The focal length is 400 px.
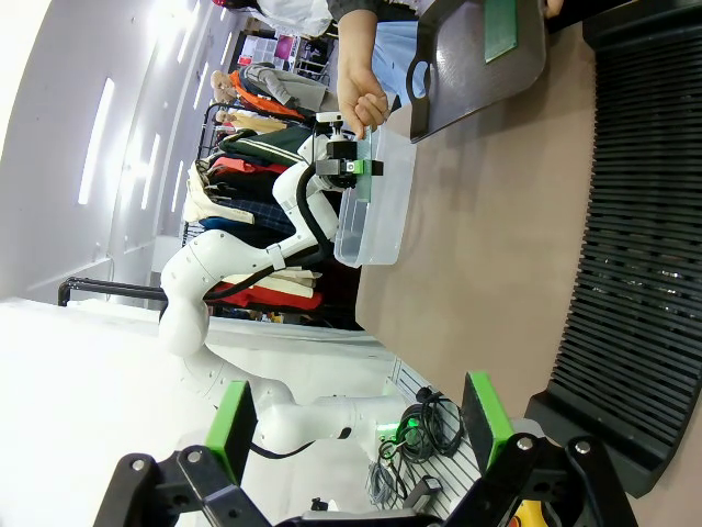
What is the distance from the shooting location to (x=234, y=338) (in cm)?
147.5

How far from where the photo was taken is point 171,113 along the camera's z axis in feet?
10.870

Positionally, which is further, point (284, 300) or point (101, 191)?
point (101, 191)

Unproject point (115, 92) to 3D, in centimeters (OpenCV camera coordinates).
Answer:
(-166.6, -126.0, 225.7)

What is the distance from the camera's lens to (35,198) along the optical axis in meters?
1.669

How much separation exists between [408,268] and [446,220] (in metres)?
0.166

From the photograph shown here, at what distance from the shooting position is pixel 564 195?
449mm

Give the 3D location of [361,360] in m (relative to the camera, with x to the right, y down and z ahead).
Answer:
(0.038, 0.356, 1.560)

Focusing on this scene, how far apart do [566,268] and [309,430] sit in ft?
2.288

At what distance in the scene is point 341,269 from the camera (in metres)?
2.003

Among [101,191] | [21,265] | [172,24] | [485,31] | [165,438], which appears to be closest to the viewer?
[485,31]

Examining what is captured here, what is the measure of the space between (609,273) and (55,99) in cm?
250.6

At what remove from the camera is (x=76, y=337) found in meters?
1.087

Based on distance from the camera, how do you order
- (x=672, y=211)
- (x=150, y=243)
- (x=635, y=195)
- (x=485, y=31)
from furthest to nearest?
(x=150, y=243) → (x=485, y=31) → (x=635, y=195) → (x=672, y=211)

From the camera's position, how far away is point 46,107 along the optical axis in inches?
61.71

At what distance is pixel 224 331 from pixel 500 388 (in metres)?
1.197

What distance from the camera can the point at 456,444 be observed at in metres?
0.812

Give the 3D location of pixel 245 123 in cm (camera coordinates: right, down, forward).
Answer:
(-66.0, -91.4, 228.5)

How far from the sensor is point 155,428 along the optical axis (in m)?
1.132

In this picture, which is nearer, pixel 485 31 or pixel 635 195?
pixel 635 195

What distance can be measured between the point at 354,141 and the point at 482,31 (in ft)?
1.039

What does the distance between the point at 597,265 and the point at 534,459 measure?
35.9cm

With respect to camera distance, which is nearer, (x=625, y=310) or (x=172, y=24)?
(x=625, y=310)
